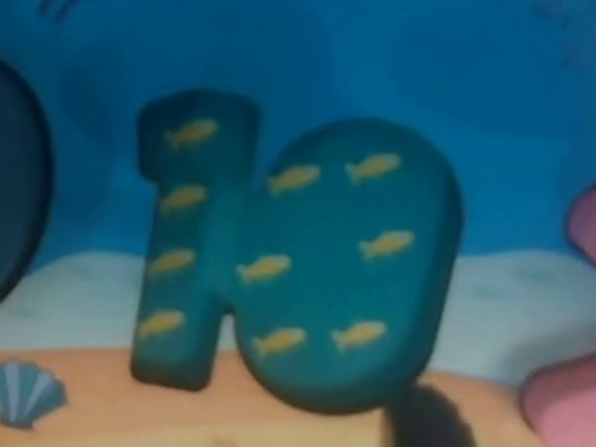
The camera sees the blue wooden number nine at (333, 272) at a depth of 15.3 cm.
